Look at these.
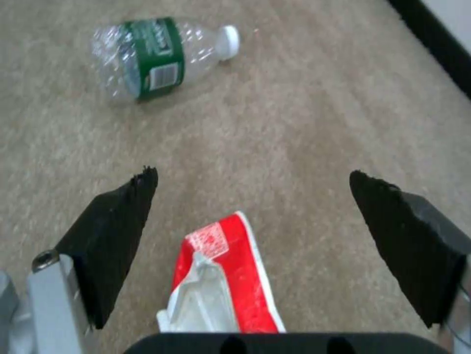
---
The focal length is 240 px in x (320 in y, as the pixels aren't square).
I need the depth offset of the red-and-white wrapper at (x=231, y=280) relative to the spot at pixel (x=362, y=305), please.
-2.4 in.
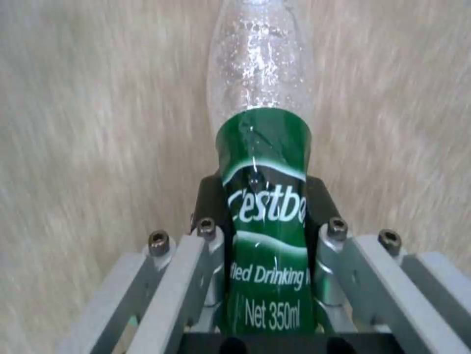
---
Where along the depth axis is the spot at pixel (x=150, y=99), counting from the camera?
I'd estimate 8.2 in.
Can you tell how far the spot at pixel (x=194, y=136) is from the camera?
7.7 in or so.
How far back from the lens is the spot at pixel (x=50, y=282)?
It's 6.7 in away.
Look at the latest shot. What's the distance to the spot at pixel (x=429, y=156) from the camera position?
About 7.2 in.
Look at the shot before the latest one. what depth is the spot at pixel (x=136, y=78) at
10.1 in.
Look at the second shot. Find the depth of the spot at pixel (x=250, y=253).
Roughly 3.5 in.
